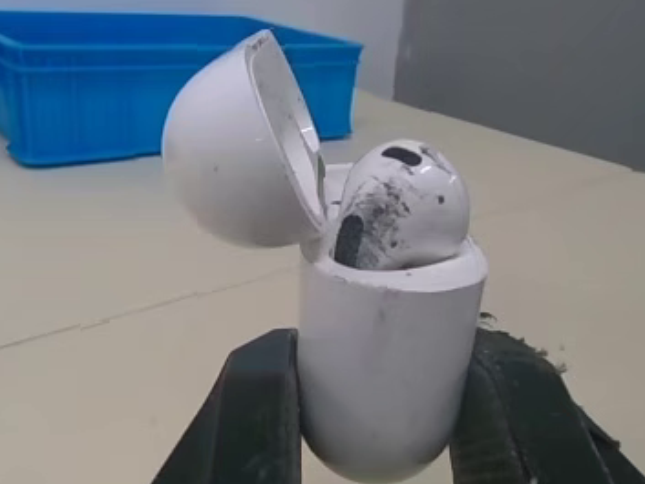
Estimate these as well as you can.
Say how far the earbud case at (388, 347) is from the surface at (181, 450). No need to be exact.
0.02 m.
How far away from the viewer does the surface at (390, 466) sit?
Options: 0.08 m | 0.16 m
0.08 m
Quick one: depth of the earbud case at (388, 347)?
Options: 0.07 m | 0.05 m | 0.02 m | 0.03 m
0.07 m
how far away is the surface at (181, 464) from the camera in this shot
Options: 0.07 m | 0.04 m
0.07 m
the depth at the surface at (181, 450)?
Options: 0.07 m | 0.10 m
0.07 m
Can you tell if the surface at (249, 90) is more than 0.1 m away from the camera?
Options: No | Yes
No
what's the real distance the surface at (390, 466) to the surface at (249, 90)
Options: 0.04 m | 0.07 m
0.04 m
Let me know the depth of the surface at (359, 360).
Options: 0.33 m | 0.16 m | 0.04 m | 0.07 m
0.07 m
